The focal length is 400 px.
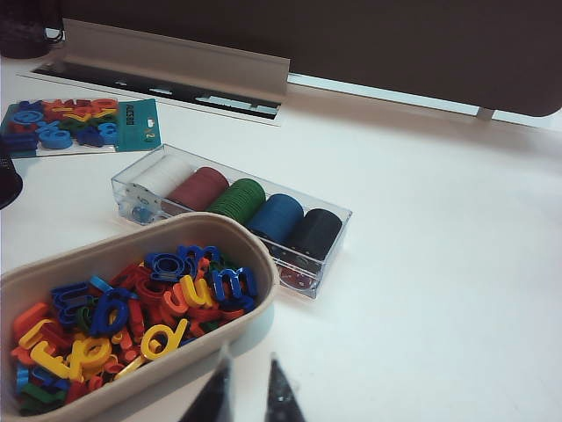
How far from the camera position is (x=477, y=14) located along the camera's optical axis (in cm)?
54.8

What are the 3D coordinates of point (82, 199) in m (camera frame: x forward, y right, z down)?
(0.394, -0.199, -0.010)

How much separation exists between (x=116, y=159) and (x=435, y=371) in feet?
1.252

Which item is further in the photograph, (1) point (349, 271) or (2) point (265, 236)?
(1) point (349, 271)

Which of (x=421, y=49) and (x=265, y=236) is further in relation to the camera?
(x=421, y=49)

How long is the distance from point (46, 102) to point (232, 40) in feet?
0.935

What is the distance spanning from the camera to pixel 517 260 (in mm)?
395

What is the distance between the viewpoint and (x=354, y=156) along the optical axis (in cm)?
51.3

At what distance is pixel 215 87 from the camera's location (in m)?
0.632

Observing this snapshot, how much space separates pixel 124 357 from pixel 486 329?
0.902ft

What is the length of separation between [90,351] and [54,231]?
14.7cm

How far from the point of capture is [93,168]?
0.434 m

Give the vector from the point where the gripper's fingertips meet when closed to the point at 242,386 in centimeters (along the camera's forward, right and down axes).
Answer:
(17.2, -2.0, 8.1)

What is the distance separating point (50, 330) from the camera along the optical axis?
0.257m

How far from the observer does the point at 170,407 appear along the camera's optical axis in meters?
0.252

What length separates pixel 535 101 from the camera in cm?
60.9

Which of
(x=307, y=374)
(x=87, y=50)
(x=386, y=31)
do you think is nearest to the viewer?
(x=307, y=374)

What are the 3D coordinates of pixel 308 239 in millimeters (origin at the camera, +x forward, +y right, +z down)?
(327, 18, 24)

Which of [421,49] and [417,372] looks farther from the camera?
[421,49]

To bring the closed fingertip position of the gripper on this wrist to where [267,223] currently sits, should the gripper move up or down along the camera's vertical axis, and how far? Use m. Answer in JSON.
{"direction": "up", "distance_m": 0.025}

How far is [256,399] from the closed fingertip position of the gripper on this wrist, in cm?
18.7

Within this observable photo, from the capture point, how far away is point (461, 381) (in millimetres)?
288

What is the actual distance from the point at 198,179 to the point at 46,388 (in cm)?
20.2

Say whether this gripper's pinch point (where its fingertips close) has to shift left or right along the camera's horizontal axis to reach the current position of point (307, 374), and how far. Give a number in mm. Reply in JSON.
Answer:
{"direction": "right", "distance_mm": 24}

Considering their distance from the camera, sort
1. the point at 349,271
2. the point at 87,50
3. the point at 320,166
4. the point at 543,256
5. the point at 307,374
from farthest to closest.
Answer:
1. the point at 87,50
2. the point at 320,166
3. the point at 543,256
4. the point at 349,271
5. the point at 307,374

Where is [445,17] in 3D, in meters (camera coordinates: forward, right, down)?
(0.558, 0.222, -0.268)

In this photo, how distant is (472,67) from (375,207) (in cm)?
31.6
